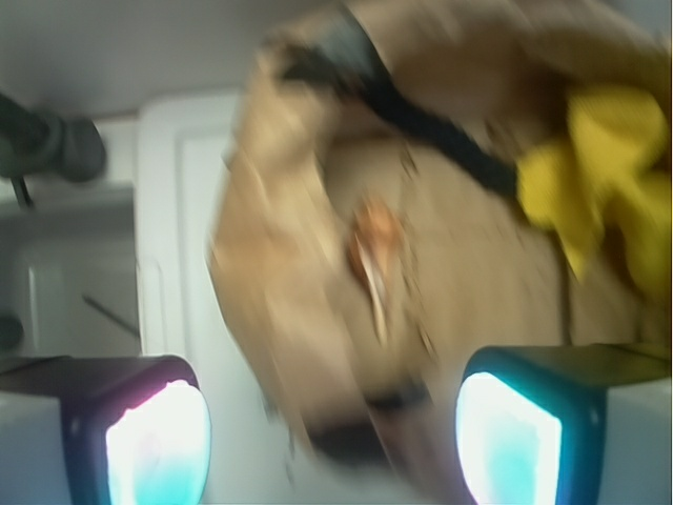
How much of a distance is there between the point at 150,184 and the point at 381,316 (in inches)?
6.91

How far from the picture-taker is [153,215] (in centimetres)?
23.0

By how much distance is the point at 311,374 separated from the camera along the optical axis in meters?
0.103

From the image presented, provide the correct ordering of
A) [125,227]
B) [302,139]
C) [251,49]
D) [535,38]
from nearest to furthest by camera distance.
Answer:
[302,139] → [535,38] → [251,49] → [125,227]

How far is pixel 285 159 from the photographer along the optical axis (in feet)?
0.379

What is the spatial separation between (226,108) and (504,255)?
0.689 ft

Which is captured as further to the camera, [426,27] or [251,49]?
[251,49]

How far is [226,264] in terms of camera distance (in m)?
0.118

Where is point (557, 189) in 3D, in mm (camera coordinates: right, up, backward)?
(141, 40, -198)

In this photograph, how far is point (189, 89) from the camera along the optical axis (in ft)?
0.763

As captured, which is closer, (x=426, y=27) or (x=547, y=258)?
(x=426, y=27)

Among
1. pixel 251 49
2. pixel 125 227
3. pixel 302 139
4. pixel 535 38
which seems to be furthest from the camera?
pixel 125 227

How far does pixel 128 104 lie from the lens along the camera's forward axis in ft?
0.801

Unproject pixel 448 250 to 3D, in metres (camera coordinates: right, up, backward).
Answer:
(0.084, 0.004, -0.224)

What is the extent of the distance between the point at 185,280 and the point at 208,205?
2.03 inches

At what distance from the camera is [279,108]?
0.111 m

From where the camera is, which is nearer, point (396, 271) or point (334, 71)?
point (334, 71)

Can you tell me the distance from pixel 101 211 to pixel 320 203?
22.8cm

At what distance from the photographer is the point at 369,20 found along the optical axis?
12.1 cm

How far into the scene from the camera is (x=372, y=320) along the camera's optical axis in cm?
21.6

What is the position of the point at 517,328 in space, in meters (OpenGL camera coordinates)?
(0.129, -0.046, -0.220)

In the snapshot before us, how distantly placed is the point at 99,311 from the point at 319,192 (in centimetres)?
24.2

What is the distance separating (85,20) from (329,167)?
16.3cm
